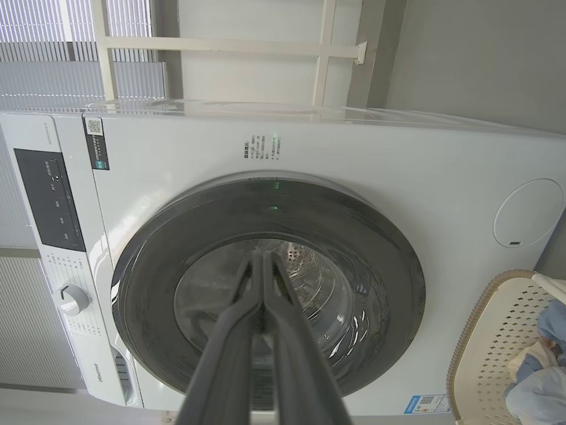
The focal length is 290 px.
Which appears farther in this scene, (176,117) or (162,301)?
(162,301)

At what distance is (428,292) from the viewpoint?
1.540 ft

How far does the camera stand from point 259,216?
35.0 cm

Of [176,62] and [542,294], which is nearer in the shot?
[542,294]

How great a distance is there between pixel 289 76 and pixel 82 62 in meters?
0.75

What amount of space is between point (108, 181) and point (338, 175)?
0.983ft

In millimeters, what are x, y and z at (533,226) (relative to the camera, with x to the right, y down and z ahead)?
(359, 21, 435)

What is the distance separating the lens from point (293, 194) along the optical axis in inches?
13.15

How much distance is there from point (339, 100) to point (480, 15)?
555 millimetres

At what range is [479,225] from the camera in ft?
1.39

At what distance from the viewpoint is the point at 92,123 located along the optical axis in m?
0.32

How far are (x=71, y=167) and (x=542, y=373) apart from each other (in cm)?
65.7

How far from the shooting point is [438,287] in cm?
46.6

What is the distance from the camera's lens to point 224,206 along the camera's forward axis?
1.096 feet

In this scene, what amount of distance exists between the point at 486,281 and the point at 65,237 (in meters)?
0.64

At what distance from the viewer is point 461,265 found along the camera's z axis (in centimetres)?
45.2

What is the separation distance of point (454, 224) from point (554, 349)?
0.22m

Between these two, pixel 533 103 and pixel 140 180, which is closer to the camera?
pixel 140 180

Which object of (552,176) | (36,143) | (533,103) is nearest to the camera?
(36,143)

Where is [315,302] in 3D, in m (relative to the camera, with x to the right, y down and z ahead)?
(0.056, 0.156, 0.507)

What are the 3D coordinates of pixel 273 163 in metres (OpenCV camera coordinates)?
(-0.012, -0.062, 0.364)

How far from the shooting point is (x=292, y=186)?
331 mm

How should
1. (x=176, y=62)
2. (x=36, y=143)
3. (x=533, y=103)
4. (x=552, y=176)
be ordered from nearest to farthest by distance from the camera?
(x=36, y=143) < (x=552, y=176) < (x=533, y=103) < (x=176, y=62)
